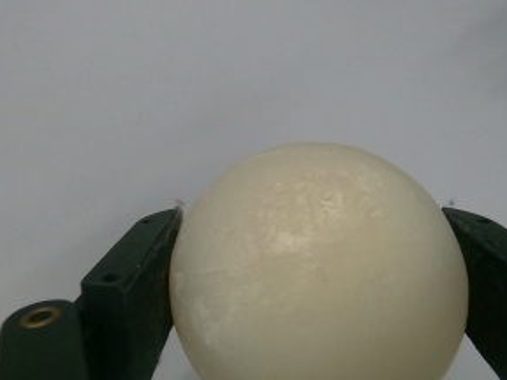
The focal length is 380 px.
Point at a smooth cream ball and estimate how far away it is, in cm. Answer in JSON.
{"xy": [319, 292], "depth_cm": 7.0}
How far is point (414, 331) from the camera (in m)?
0.07
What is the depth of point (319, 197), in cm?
7.7
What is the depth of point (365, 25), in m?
0.27
